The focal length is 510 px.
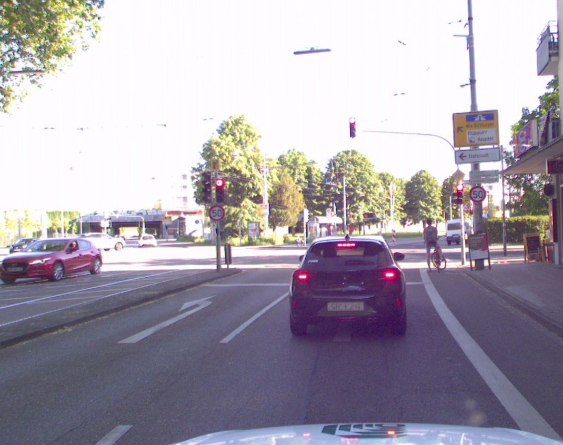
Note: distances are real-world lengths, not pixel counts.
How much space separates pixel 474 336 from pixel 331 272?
219cm

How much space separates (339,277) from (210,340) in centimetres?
199

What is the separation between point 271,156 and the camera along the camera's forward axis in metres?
63.0

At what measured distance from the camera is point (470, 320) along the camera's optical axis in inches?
310

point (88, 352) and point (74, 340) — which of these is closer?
point (88, 352)

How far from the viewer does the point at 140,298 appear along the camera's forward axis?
11539mm

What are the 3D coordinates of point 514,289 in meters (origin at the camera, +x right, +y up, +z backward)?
(5.09, -1.44, -10.44)

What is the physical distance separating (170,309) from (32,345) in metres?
3.15

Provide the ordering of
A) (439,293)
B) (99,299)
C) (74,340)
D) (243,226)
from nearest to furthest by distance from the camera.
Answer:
(74,340) < (439,293) < (99,299) < (243,226)

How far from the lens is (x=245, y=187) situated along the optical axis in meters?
59.9

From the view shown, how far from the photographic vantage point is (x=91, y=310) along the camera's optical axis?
1000cm

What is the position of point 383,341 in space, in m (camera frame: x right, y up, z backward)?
(1.47, -1.65, -7.00)

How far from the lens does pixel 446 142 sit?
1706 centimetres

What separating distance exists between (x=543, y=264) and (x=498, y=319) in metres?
9.43

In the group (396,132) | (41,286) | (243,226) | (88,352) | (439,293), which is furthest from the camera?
(243,226)

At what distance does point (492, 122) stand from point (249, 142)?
45.4 m

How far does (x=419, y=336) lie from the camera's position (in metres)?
7.03

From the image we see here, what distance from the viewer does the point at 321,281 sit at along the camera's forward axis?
23.5 feet

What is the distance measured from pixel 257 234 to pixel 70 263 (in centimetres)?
3869

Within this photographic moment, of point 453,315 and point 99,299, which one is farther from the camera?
point 99,299

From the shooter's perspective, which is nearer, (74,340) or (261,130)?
(74,340)

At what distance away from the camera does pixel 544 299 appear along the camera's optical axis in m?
8.88

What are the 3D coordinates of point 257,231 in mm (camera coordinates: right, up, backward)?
(-2252, -991, -57498)
